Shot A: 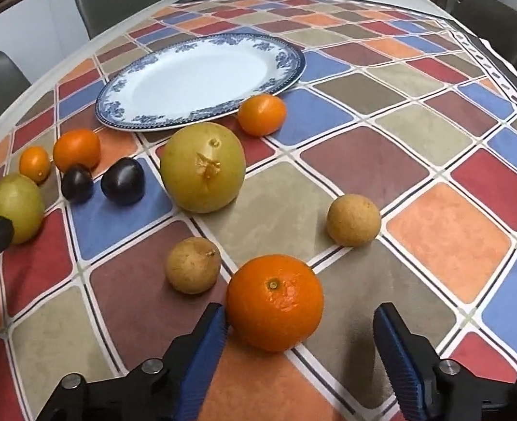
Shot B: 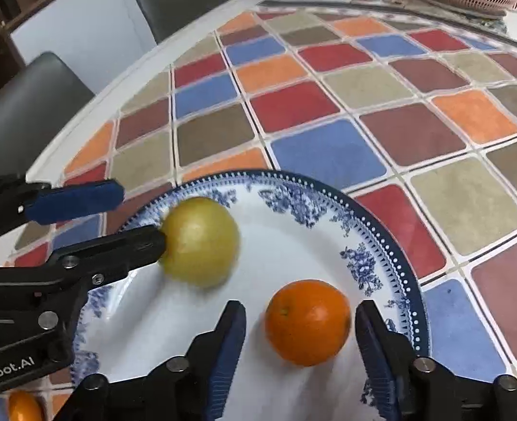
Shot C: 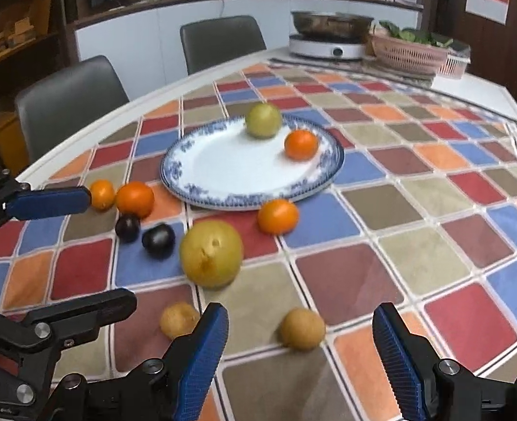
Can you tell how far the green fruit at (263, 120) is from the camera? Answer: 0.375m
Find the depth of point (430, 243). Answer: 0.242m
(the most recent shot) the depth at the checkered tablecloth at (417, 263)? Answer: 0.225m
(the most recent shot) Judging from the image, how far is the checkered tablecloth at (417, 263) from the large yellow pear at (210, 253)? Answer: 0.170m
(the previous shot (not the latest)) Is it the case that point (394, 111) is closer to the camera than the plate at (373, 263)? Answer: no
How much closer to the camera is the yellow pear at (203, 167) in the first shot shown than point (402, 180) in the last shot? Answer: 0.174m
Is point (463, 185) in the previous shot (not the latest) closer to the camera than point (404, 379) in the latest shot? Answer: no
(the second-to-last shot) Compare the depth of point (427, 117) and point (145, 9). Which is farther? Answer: point (145, 9)
